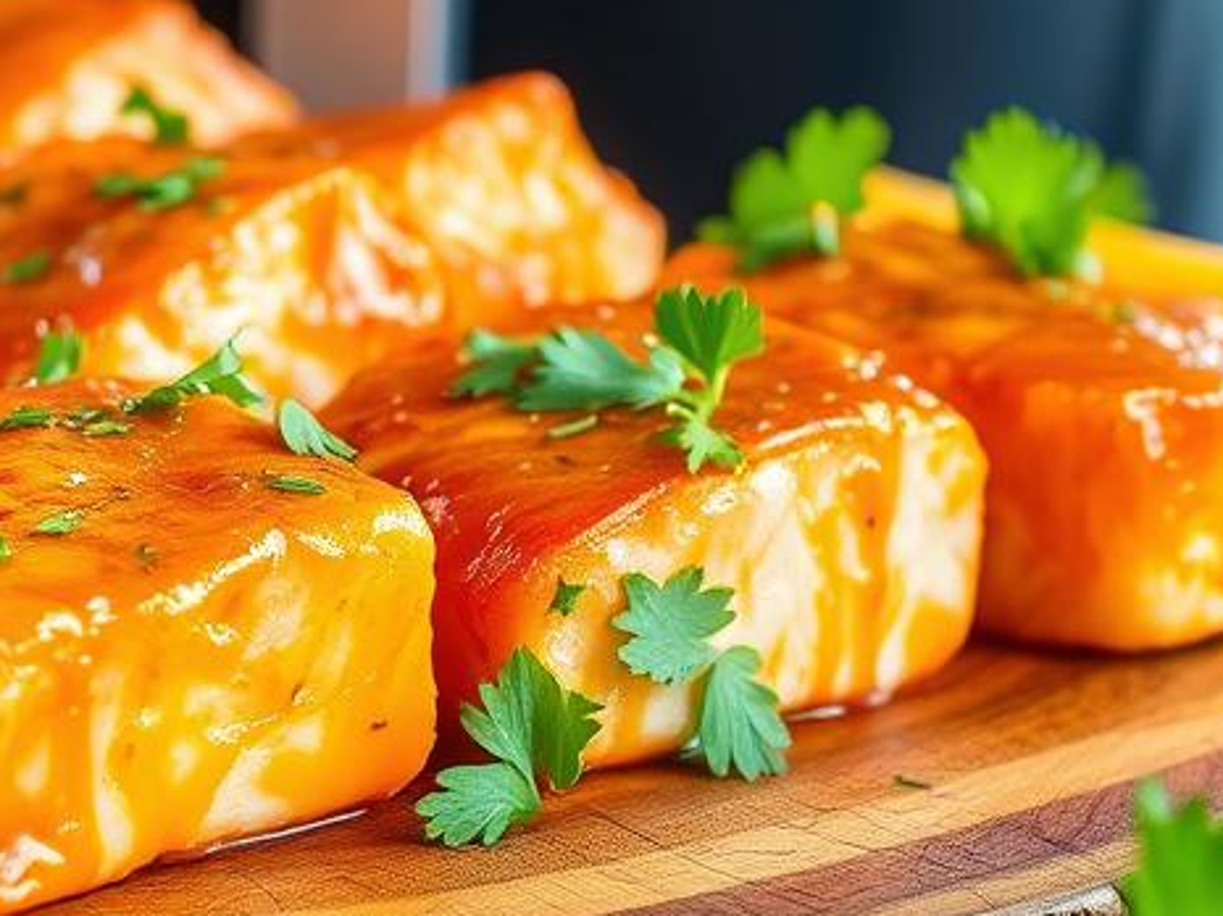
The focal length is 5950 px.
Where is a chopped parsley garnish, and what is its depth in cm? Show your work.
Position in the image: (624, 375)
Opposite edges: (448, 388), (764, 348)
Span in pixels = sqrt((764 - 448)**2 + (388 - 348)**2) = 319 px
True span ~ 2.9 cm
Distance = focal length * true span / span in pixels = 5950 * 2.9 / 319 = 54.1 cm
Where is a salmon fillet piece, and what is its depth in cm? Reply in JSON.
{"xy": [9, 667], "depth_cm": 48.1}
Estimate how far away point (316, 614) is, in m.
0.499
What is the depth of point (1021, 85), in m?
0.726
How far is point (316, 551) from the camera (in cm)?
49.8
